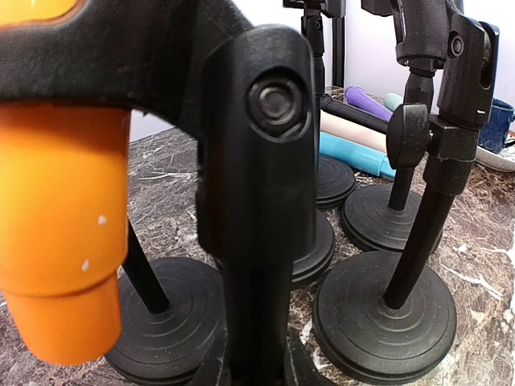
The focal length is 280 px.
Distance from the jaw tips to the stand at (170, 297) along the approach axis?
(A) 154 millimetres
(B) 309 millimetres
(C) 619 millimetres
(D) 77 millimetres
(D) 77 millimetres
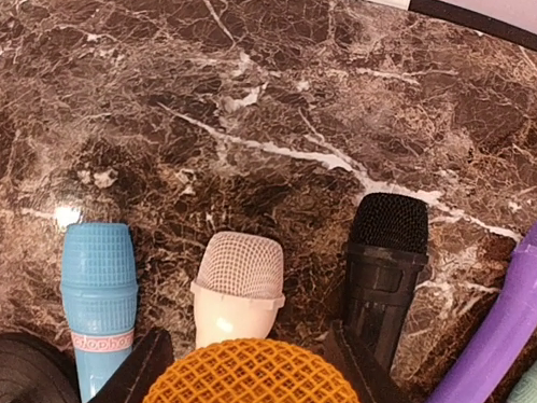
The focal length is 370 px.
Distance from the jaw tips to the microphone at (389, 234) along the approach axis?
(A) 48 millimetres
(B) 78 millimetres
(C) 210 millimetres
(D) 128 millimetres
(B) 78 millimetres
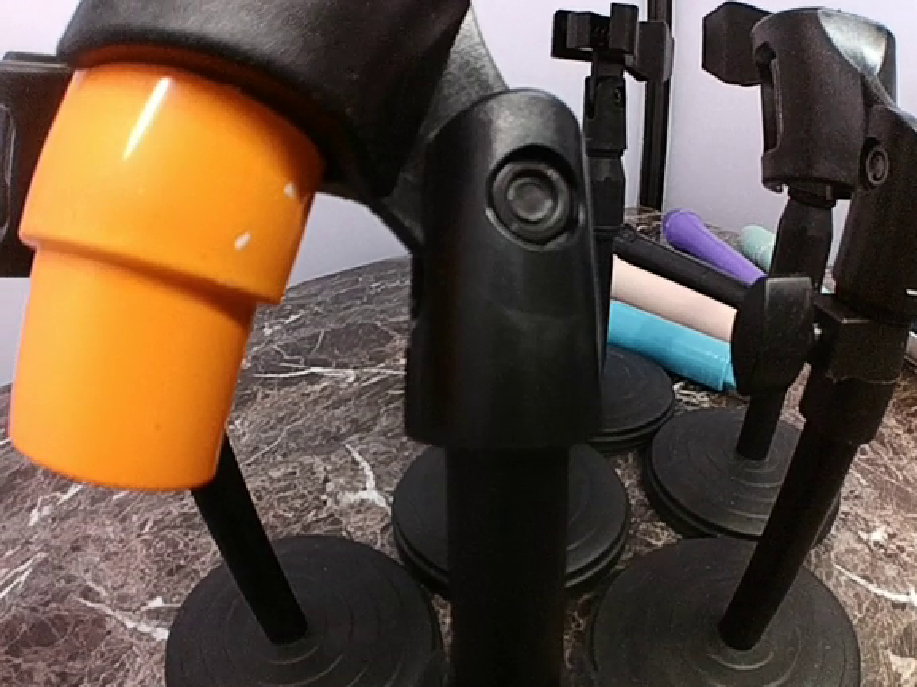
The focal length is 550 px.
Distance from the jaw tips to the stand at (302, 646) along the approach axis?
(A) 27 millimetres
(B) 39 millimetres
(C) 57 millimetres
(D) 19 millimetres
(C) 57 millimetres
